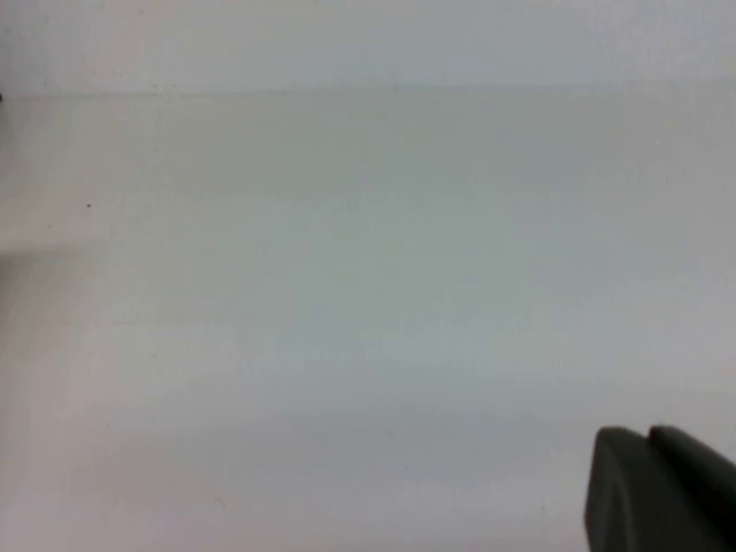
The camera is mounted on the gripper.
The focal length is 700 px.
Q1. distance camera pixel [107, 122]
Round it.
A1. around 51 centimeters

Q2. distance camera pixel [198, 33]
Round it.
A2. around 53 centimeters

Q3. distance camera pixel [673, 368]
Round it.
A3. around 32 centimeters

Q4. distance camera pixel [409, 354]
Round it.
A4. around 33 centimeters

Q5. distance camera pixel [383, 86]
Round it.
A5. around 55 centimeters

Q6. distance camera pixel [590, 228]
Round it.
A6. around 41 centimeters

